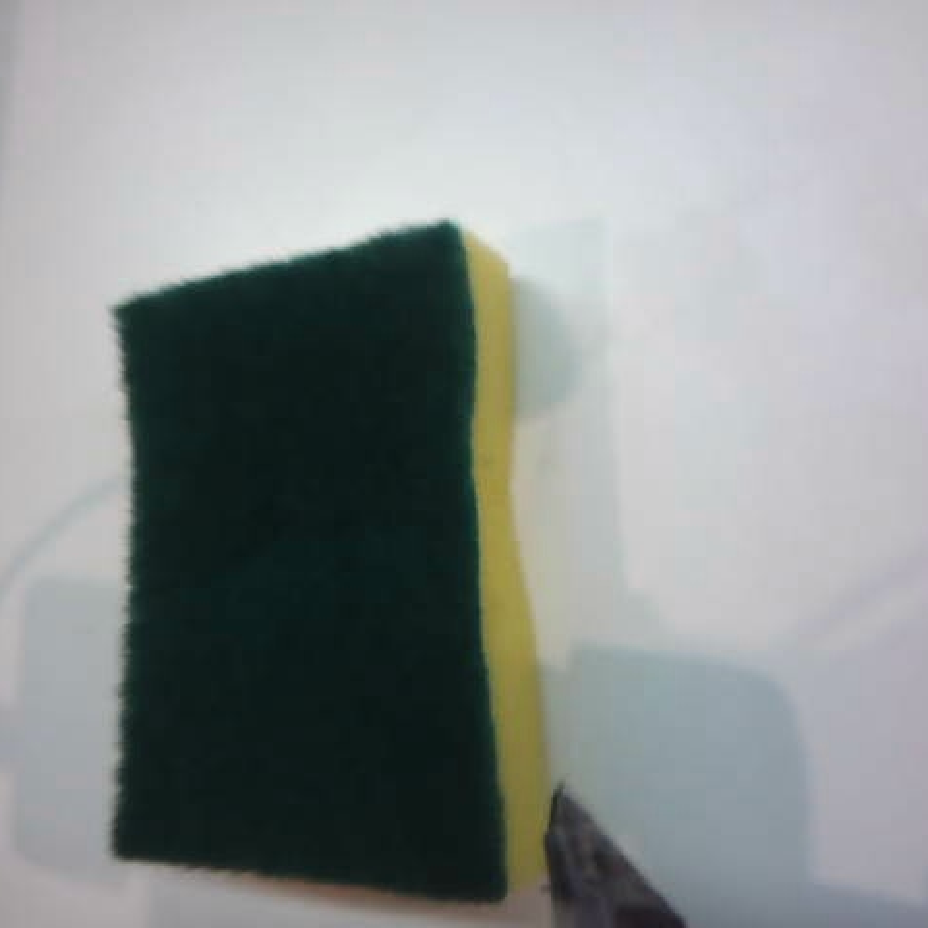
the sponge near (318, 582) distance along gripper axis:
52 millimetres
